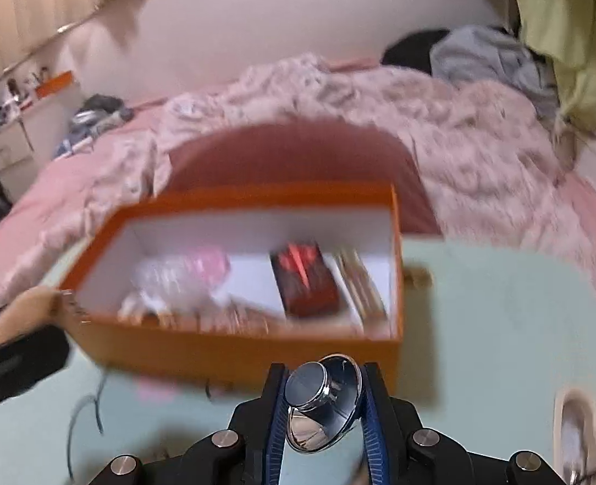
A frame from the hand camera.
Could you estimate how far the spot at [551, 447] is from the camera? 12.8 centimeters
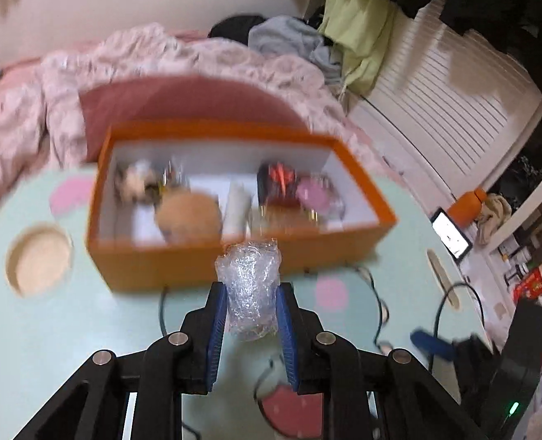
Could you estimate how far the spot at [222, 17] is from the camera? 90.2 centimeters
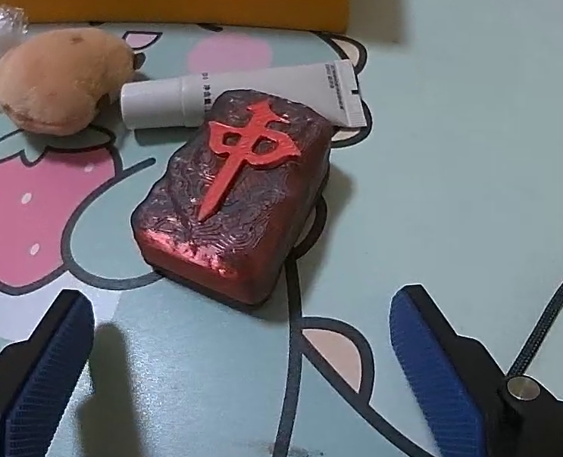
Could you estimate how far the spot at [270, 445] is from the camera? 11.0 centimeters
